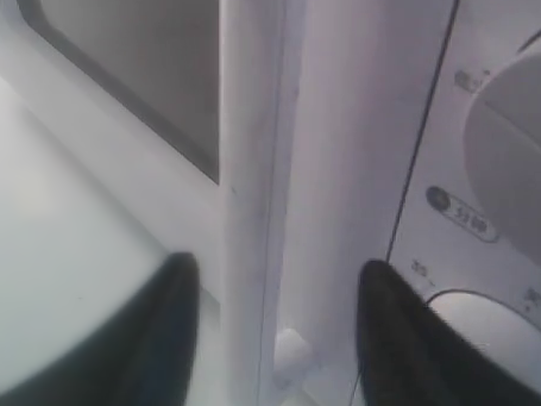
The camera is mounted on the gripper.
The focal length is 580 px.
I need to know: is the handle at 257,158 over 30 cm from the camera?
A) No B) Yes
A

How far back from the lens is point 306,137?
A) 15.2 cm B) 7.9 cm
A

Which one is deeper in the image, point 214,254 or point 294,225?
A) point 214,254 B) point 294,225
A

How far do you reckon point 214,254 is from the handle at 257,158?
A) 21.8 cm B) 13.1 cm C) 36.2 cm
B

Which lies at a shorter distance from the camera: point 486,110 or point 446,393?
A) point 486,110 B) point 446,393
B

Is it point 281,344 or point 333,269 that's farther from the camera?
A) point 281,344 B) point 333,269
A

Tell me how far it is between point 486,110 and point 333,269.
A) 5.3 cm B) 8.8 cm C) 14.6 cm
B

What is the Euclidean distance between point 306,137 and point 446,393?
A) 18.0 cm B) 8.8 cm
B

